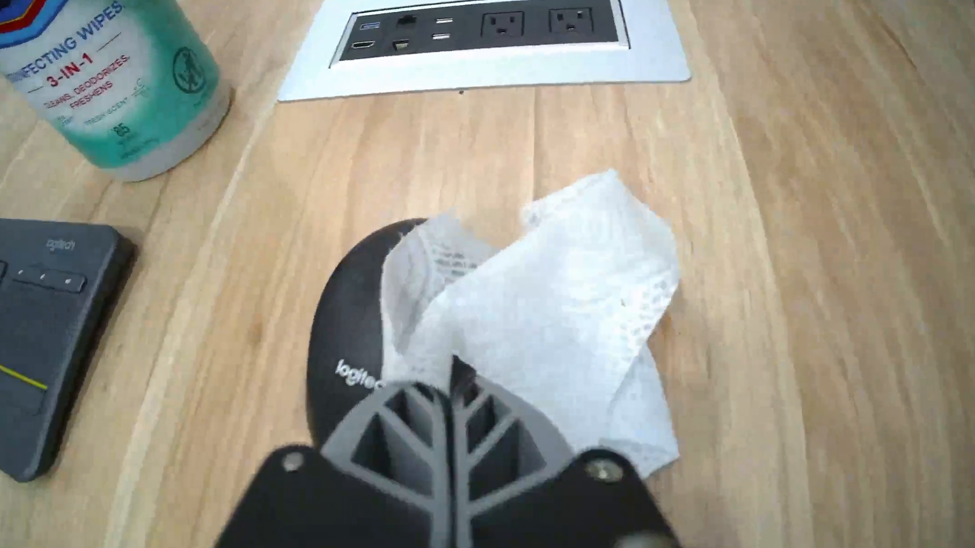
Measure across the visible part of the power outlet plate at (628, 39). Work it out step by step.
Real size ≈ 24.7 cm
Opposite edges: (303, 43), (674, 24)
Apparent size = √((674 − 303)² + (43 − 24)²) = 371 px
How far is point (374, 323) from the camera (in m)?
0.144
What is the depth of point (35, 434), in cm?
17.4
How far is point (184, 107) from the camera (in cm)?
24.7
